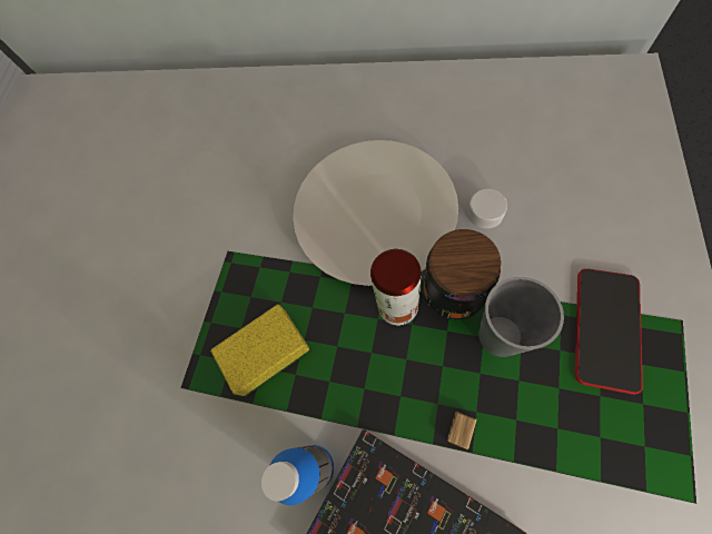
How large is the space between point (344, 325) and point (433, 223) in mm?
190

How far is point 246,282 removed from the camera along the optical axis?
587 millimetres

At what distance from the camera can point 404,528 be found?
436 millimetres

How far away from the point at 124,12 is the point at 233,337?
62.8 cm

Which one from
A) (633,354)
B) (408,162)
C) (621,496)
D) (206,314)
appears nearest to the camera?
(621,496)

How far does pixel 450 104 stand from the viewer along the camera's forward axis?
664mm

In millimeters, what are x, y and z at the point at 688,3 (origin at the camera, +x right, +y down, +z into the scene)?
(1445, -1145, 1774)

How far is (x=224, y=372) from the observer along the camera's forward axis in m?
0.503

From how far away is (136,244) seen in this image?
63.4cm

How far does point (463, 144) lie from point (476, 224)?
0.144 metres

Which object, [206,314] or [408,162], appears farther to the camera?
[408,162]

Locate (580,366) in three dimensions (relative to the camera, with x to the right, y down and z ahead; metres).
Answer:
(0.267, 0.118, 0.485)

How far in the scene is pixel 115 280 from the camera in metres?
0.614

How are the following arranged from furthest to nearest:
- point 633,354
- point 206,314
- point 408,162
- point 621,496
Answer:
point 408,162, point 206,314, point 633,354, point 621,496

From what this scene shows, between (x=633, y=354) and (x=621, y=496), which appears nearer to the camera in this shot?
(x=621, y=496)

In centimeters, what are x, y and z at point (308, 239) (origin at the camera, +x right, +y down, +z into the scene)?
(-6.8, -3.9, 58.3)

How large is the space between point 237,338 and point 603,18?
0.749m

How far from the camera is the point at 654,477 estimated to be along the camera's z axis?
0.443 metres

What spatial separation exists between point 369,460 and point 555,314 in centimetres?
25.9

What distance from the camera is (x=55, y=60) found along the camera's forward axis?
0.835 metres

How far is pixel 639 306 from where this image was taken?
503 millimetres

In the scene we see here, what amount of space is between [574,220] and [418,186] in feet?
0.722

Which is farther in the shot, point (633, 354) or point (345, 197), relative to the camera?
point (345, 197)
